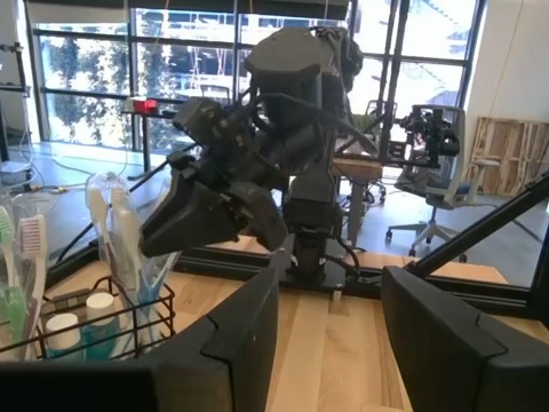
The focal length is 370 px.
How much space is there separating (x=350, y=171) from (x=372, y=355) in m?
1.438

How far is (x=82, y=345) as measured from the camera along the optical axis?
325 mm

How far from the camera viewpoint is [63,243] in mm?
2589

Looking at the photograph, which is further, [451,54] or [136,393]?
[451,54]

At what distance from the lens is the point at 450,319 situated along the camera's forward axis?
6.9 cm

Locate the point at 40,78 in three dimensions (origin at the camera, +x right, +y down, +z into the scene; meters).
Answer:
(-2.933, -1.605, 4.847)

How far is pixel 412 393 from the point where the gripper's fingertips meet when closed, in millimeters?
37

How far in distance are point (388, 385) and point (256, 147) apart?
29.3 centimetres

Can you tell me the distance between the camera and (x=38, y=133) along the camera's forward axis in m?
4.907

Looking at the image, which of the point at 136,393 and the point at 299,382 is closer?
the point at 136,393

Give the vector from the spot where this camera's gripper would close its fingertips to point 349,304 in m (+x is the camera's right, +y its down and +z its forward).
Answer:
(0.096, 0.129, 0.443)

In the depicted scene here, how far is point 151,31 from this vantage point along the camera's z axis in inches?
176.29

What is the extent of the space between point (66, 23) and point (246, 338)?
18.645 ft

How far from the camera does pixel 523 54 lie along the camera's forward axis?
372.4cm

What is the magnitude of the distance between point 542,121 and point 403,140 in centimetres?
264.3

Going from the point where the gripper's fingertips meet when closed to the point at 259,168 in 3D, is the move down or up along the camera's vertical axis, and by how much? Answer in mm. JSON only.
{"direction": "up", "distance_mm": 54}

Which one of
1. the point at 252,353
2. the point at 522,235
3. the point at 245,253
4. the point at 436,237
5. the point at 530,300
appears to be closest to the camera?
the point at 252,353

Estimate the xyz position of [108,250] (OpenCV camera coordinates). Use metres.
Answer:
(-0.162, 0.043, 0.372)

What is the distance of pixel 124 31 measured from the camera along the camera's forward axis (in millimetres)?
4546

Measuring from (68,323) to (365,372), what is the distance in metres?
0.307

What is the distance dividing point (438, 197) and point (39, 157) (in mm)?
4404

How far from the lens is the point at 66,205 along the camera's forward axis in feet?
10.994

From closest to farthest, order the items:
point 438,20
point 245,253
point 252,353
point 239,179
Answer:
1. point 252,353
2. point 239,179
3. point 245,253
4. point 438,20

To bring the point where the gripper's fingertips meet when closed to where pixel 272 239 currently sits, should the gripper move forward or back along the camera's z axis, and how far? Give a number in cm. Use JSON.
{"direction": "forward", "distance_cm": 18.5}

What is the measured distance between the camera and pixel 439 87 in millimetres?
3992

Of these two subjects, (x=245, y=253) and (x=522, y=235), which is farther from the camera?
(x=522, y=235)

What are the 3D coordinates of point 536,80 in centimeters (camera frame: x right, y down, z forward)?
(280.6, -134.1, 375.2)
